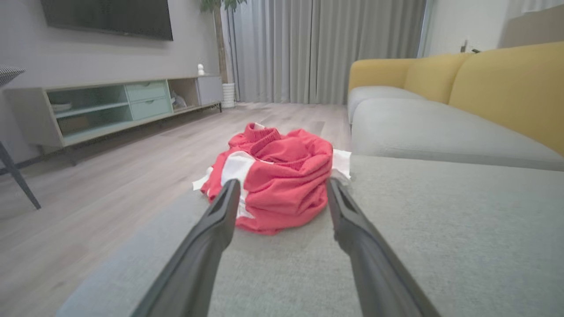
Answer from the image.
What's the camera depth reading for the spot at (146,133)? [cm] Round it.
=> Looking through the camera, the spot at (146,133) is about 208 cm away.
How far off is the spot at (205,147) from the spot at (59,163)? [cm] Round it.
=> The spot at (205,147) lies at a distance from the spot at (59,163) of about 99 cm.
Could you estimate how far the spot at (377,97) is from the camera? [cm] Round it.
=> Measured from the camera, the spot at (377,97) is 166 cm away.
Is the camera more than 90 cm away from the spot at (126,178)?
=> yep
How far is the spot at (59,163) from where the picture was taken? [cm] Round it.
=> From where the picture was taken, the spot at (59,163) is about 143 cm away.
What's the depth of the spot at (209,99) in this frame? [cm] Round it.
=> Relative to the camera, the spot at (209,99) sits at a depth of 278 cm.
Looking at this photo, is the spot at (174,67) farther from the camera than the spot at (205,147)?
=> yep
